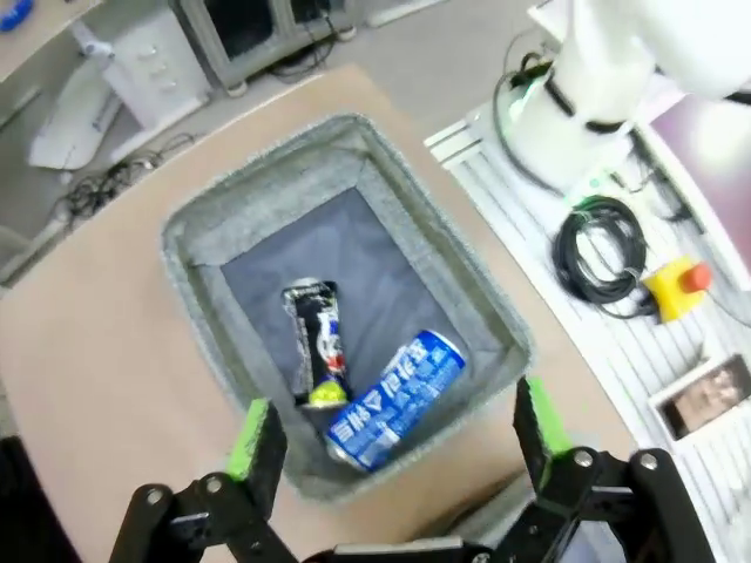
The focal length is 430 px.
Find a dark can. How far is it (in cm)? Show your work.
Location: (319, 387)
Opposite edges: (308, 277), (322, 408)
Apparent size = √((322 − 308)² + (408 − 277)²) = 132 px
Physical size ≈ 11.2 cm
Distance = focal length × physical size ÷ apparent size = 430 × 11.2 ÷ 132 = 36.5 cm
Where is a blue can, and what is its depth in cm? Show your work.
Location: (373, 422)
Opposite edges: (343, 459), (445, 339)
Apparent size = √((445 − 343)² + (459 − 339)²) = 157 px
Physical size ≈ 12.8 cm
Distance = focal length × physical size ÷ apparent size = 430 × 12.8 ÷ 157 = 35.1 cm
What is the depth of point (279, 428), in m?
0.135
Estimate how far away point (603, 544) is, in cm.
33.8
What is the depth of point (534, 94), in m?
0.498
